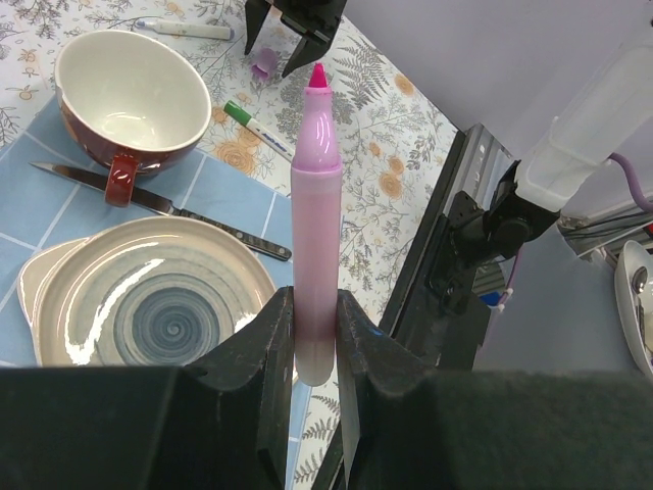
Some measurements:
Give the depth of point (364,369) relative to the camera. (in cm)

That's 7.5cm.

Estimate the true distance between point (525,300) and point (232,190). (in cm)

My estimate is 47.7cm.

Who is nearer to the camera, point (351,245) or point (136,235)?

Point (136,235) is the nearer one.

How far is point (371,92) from where the picture was taken, in cm?

Roughly 59.8cm.

How far does the camera sit from point (512,155), in cm?

Its depth is about 75.4cm.

